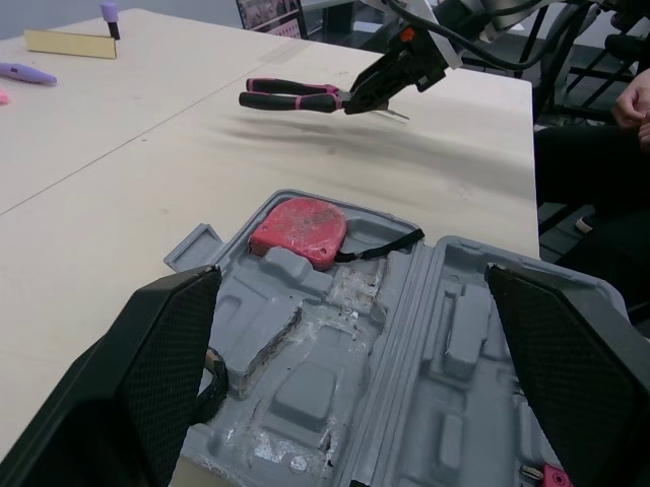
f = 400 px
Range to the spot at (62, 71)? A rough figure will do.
0.54 m
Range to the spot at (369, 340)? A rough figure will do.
0.23 m
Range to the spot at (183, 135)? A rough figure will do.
0.42 m
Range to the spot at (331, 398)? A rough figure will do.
0.20 m
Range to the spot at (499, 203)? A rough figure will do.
0.36 m
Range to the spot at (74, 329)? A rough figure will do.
0.23 m
